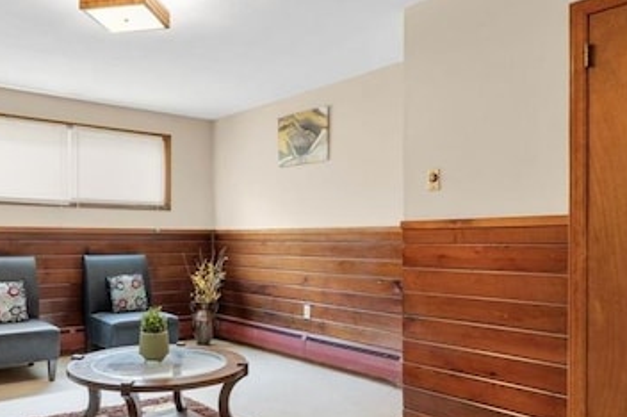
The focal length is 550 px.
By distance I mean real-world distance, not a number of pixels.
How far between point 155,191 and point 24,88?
63.5 inches

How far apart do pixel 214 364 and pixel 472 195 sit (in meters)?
1.56

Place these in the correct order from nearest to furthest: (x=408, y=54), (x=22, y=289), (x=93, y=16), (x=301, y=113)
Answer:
(x=93, y=16)
(x=408, y=54)
(x=22, y=289)
(x=301, y=113)

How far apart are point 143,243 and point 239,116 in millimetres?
1660

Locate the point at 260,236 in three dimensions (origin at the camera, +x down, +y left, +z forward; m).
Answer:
(0.28, 0.54, 5.44)

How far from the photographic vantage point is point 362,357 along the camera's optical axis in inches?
170

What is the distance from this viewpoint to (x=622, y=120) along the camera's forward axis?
8.24ft

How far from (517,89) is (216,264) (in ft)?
12.4

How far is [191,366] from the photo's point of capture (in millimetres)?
2589

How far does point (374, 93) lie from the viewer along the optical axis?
14.9 ft

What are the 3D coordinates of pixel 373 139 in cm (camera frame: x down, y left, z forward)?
(-52, -43, 453)

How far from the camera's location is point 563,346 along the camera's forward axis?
102 inches

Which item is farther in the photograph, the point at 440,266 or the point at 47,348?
the point at 47,348

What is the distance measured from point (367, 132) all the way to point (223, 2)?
180cm

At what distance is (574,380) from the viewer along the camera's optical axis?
2.53 meters

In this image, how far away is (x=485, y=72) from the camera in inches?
117

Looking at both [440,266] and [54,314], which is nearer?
[440,266]

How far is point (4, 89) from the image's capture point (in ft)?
14.7

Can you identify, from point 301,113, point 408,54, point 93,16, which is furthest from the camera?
point 301,113

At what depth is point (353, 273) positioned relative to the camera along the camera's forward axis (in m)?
4.57

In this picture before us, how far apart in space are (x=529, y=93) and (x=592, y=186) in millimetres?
528

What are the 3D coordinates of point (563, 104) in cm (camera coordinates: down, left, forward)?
(-44, -107, 269)
